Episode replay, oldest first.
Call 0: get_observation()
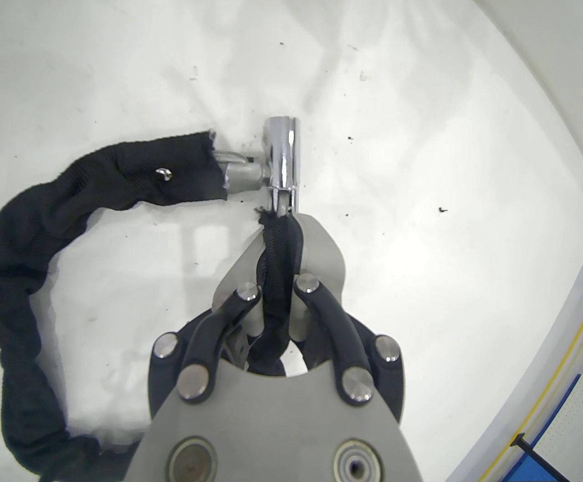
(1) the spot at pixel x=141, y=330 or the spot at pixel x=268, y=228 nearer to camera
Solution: The nearer one is the spot at pixel x=268, y=228.
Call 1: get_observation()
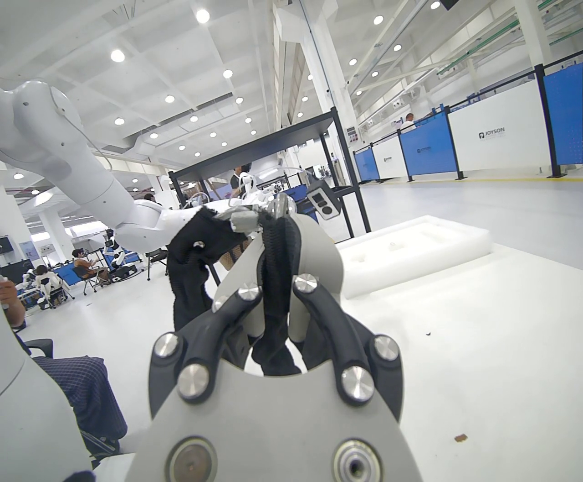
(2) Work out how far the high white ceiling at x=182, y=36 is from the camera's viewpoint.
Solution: It's roughly 369.2 cm from the lens.
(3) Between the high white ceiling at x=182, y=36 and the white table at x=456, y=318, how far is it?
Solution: Roughly 537.8 cm.
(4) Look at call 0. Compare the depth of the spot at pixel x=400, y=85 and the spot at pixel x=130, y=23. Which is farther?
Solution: The farther one is the spot at pixel x=400, y=85.
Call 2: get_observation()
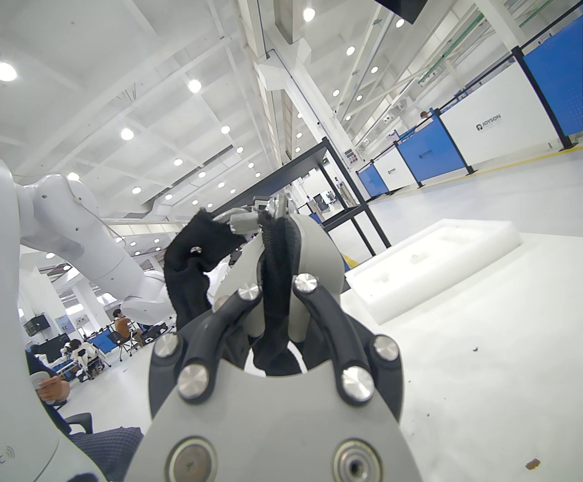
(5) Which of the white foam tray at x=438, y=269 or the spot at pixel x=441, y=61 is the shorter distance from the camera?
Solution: The white foam tray at x=438, y=269.
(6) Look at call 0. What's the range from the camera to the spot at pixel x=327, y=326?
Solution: Its depth is about 6.6 cm.
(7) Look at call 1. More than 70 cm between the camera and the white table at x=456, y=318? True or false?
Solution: False.
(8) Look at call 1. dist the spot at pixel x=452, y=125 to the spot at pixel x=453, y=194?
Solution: Straight line: 114.2 cm.
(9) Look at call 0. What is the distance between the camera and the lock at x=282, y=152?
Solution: Depth: 10.8 cm.
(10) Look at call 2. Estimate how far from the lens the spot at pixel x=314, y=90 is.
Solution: Looks like 419.3 cm.
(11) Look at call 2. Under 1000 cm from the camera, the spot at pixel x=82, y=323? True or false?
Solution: True.
